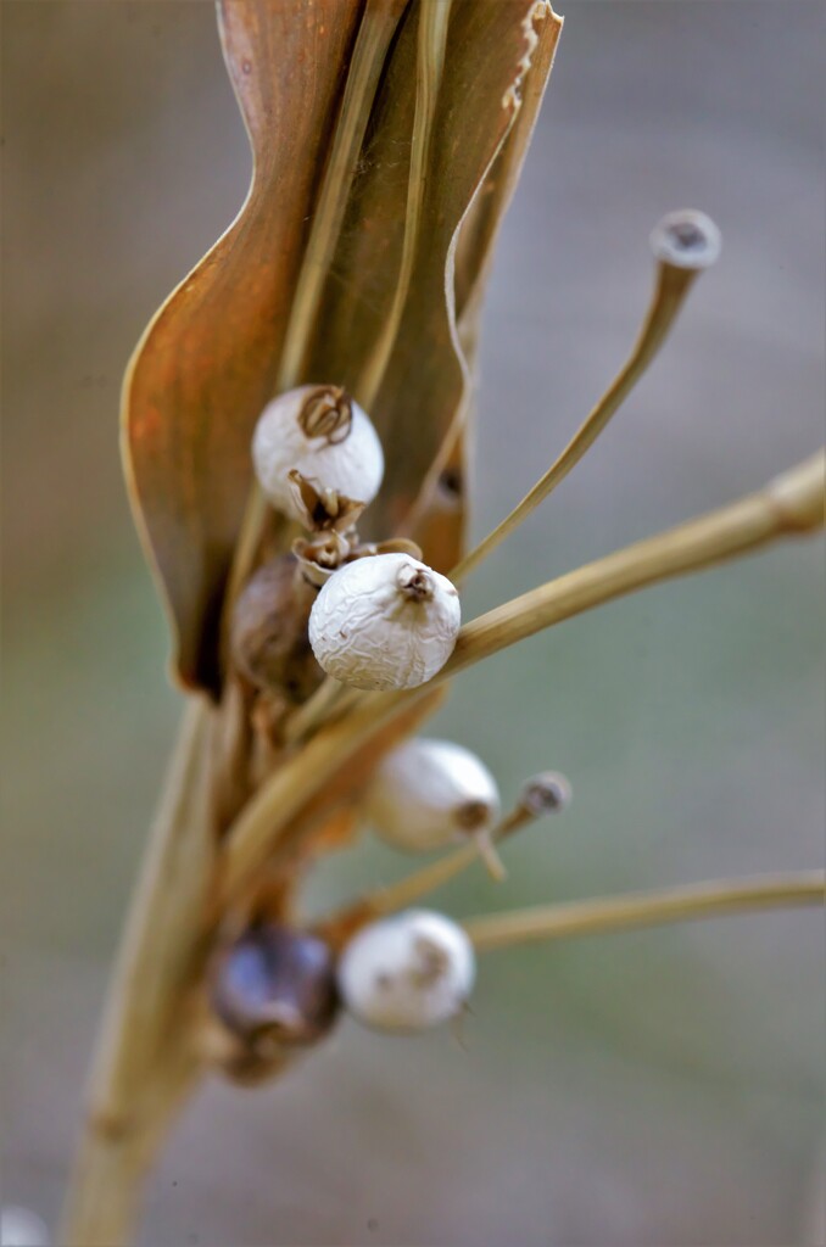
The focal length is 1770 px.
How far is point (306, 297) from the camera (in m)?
0.106
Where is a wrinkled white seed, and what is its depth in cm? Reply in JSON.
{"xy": [384, 622], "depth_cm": 8.7}
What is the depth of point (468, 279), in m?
0.107
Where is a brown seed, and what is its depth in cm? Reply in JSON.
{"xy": [275, 631], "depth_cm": 10.4}
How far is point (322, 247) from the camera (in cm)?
10.3
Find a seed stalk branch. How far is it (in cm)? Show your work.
Pixel: (601, 413)
Edge pixels: (458, 582), (695, 270)
Size in pixels = sqrt((695 - 458)^2 + (582 - 270)^2) = 392 px
Physical size ≈ 1.9 cm
Distance from the camera = focal length * physical size / size in pixels = 1770 * 1.9 / 392 = 8.6 cm
